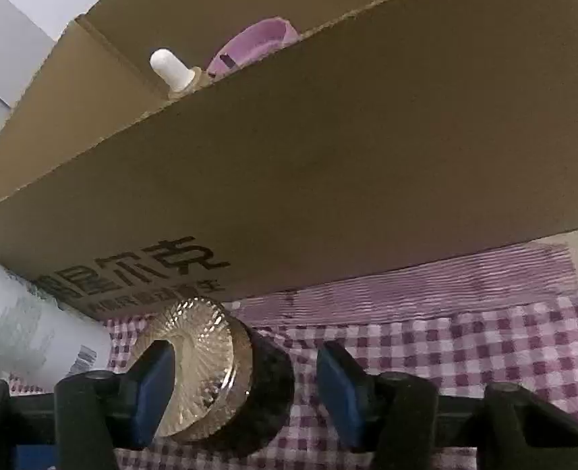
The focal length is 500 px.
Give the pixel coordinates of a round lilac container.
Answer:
(253,40)

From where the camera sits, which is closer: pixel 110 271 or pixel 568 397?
pixel 568 397

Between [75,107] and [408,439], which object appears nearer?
[408,439]

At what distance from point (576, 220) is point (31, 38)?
1.26 meters

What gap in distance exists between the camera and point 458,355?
0.582 ft

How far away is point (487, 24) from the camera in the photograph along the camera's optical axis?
0.11 metres

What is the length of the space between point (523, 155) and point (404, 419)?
10.2cm

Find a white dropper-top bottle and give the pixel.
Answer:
(172, 74)

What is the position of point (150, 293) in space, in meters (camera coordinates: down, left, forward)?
(0.031, 0.074, 0.265)

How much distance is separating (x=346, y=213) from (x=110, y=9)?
0.30 m

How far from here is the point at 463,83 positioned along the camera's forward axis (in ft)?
0.42

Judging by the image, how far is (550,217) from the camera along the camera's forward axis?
0.558 ft

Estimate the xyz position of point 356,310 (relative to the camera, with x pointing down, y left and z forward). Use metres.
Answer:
(0.032, -0.029, 0.215)

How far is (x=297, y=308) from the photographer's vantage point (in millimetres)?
235

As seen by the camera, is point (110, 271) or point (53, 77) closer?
point (110, 271)

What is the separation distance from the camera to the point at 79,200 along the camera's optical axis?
0.20m

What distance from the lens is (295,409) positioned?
0.20 m

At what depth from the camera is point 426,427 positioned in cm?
7.7

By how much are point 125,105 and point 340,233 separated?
28.2 cm
